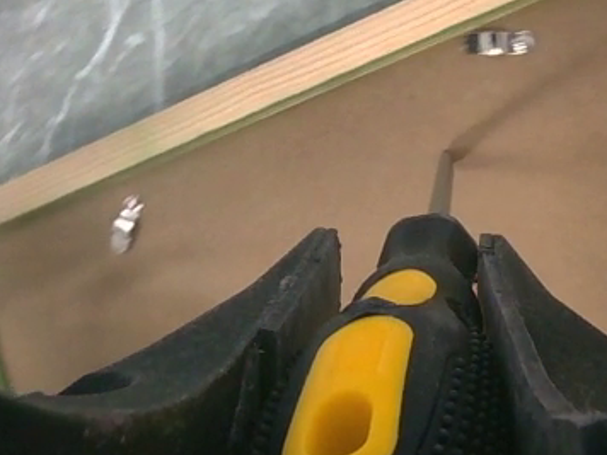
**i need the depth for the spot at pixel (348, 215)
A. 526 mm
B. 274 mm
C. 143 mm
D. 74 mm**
B. 274 mm

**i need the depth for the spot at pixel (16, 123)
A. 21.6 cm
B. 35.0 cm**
B. 35.0 cm

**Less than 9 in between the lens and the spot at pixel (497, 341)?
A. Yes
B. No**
A. Yes

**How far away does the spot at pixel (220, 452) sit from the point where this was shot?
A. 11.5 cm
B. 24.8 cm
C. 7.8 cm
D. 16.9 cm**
C. 7.8 cm

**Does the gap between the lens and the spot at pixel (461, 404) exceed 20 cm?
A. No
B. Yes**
A. No

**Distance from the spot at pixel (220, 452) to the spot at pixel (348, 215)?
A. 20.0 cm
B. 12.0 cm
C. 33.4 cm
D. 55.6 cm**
A. 20.0 cm

